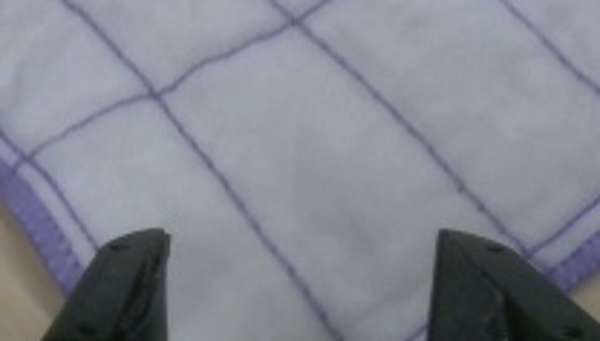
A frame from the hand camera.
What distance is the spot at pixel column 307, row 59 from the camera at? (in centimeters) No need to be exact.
about 17 centimeters
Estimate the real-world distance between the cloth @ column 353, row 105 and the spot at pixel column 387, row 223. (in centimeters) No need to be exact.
about 3 centimeters
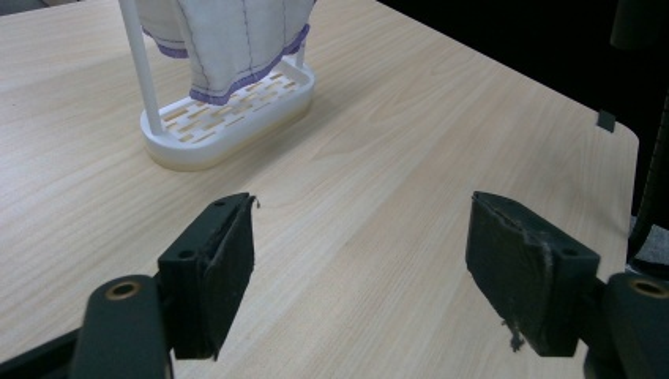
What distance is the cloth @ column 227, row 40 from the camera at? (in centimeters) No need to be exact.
about 20 centimeters
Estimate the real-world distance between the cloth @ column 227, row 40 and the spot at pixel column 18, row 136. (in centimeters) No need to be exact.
about 18 centimeters
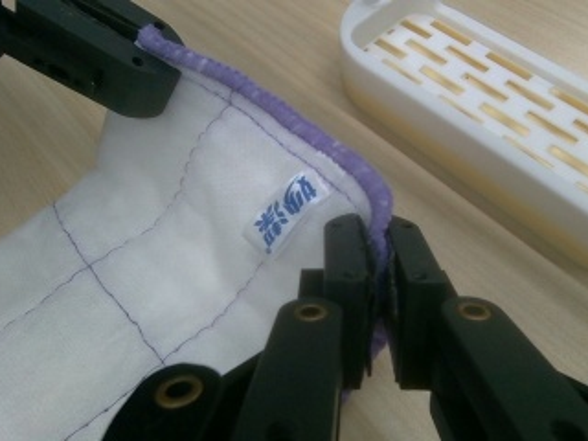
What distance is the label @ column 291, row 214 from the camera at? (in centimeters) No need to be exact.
about 10 centimeters
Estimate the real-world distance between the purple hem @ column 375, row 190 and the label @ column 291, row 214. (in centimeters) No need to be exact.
about 2 centimeters
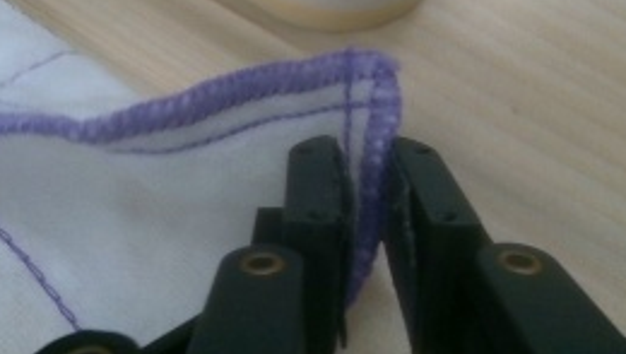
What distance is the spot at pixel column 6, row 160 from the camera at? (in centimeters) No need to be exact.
about 11 centimeters
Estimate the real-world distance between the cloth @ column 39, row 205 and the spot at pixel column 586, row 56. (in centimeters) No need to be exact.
about 15 centimeters
